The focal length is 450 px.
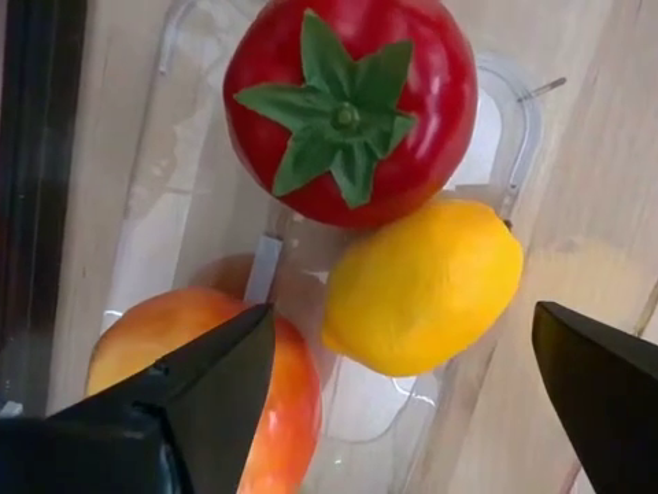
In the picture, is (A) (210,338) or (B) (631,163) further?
(B) (631,163)

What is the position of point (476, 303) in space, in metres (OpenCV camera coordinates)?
(0.043, 0.017, 0.128)

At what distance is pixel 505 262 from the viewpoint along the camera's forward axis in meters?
0.130

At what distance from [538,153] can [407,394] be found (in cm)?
11.3

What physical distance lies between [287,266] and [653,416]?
0.458ft

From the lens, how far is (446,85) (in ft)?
0.340

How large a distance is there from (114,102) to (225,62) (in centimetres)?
4.8

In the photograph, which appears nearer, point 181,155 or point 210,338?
point 210,338

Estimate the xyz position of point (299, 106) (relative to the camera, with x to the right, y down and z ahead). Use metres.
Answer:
(-0.006, -0.032, 0.102)

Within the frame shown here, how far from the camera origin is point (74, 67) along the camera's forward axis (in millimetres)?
183

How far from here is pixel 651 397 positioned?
6.6 cm

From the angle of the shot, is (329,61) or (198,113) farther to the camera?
(198,113)

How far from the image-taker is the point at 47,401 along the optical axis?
216 mm

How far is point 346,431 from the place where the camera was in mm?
199

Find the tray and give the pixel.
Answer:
(517, 115)

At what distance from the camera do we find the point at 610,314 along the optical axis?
17.2 centimetres

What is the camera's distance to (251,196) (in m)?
0.183

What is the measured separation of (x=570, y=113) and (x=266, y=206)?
0.122m
